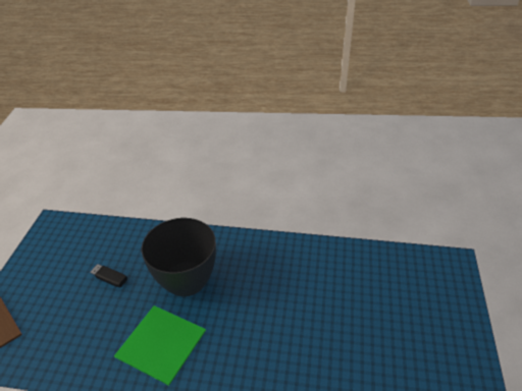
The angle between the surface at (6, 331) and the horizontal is 0°.
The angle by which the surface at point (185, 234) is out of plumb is 11°.
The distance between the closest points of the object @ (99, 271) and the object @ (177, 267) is 1.6 in.
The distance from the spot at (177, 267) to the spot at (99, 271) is 3.8 in.
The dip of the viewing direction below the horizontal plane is 43°.
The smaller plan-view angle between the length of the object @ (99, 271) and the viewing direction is 62°.
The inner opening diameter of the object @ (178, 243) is 3.2 in.
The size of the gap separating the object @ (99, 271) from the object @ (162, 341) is 2.1 in.
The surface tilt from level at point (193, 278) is 82°.
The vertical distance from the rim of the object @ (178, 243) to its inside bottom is 2.5 in.
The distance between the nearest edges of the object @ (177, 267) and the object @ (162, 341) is 0.8 in.
